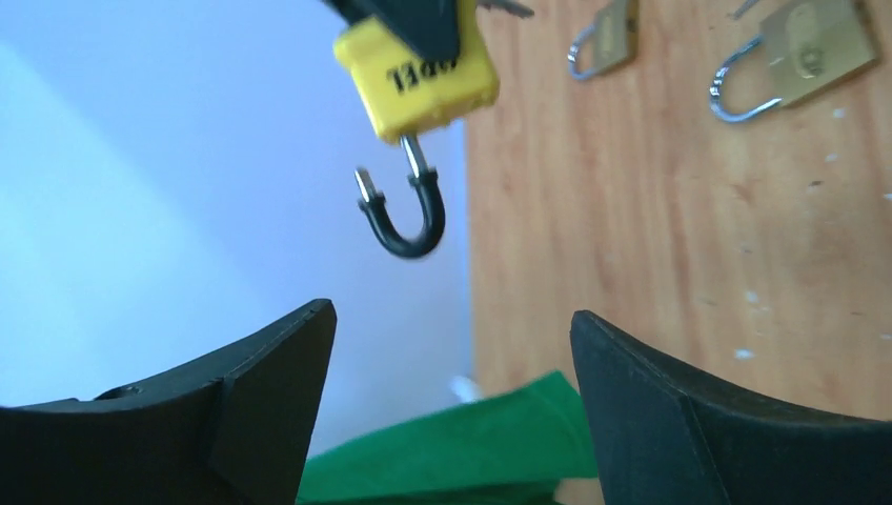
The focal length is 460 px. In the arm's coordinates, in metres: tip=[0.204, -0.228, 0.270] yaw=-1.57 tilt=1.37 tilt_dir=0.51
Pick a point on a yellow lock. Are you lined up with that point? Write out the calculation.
Yellow lock: at (419, 94)
Where the gripper would land if it went straight down: (889, 326)
Gap right in the image ≈ 0.011 m (as if seen from straight overhead; perspective puts the point's pixel left of the landing spot)
Gap up in the image ≈ 0.068 m
Image right, in the arm's axes = (cos(yaw), sin(yaw)) = (cos(-1.57), sin(-1.57)) = (0.001, -1.000)
Image up, in the arm's axes = (-sin(yaw), cos(yaw)) = (1.000, 0.001)
Move = gap right × image right + gap up × image up = 0.011 × (0.001, -1.000) + 0.068 × (1.000, 0.001) = (0.068, -0.011) m
Goal = tip + move = (0.204, -0.228) + (0.068, -0.011) = (0.272, -0.239) m
Distance to move = √(0.068² + (-0.011)²) = 0.069 m
Lined up (within 0.02 m)? 0.069 ≥ 0.02, so no
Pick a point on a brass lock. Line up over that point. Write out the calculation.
Brass lock: at (815, 36)
Where the gripper would land if it went straight down: (889, 326)
Gap right in the image ≈ -0.016 m
Gap up in the image ≈ 0.181 m
Image right, in the arm's axes = (cos(yaw), sin(yaw)) = (cos(-1.57), sin(-1.57)) = (0.001, -1.000)
Image up, in the arm's axes = (-sin(yaw), cos(yaw)) = (1.000, 0.001)
Move = gap right × image right + gap up × image up = -0.016 × (0.001, -1.000) + 0.181 × (1.000, 0.001) = (0.181, 0.016) m
Goal = tip + move = (0.204, -0.228) + (0.181, 0.016) = (0.385, -0.212) m
Distance to move = √(0.181² + 0.016²) = 0.182 m
Lined up before the move (within 0.02 m)? 0.182 ≥ 0.02, so no
